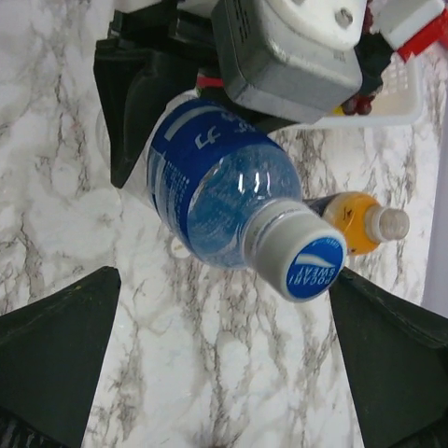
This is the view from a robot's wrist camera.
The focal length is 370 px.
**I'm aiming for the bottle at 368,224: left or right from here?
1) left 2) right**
2

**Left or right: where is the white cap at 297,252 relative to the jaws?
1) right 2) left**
1

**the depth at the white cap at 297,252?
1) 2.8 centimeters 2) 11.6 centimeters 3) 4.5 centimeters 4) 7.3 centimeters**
2

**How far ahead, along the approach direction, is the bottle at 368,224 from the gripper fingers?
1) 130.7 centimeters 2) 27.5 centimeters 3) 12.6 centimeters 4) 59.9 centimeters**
3

